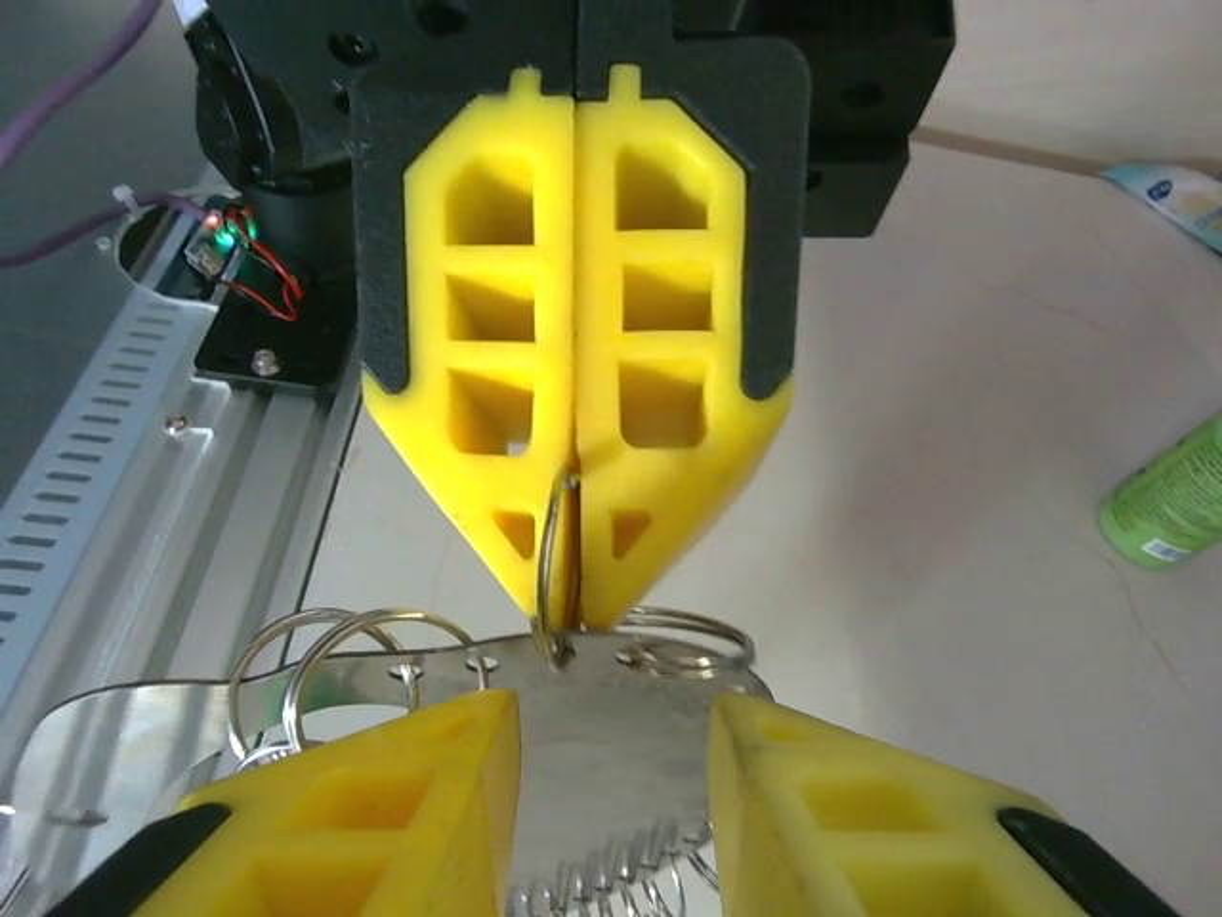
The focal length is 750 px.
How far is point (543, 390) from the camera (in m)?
0.086
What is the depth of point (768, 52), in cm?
8.2
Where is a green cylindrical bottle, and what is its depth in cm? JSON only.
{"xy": [1159, 516], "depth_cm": 38.2}
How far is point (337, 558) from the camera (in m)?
0.329
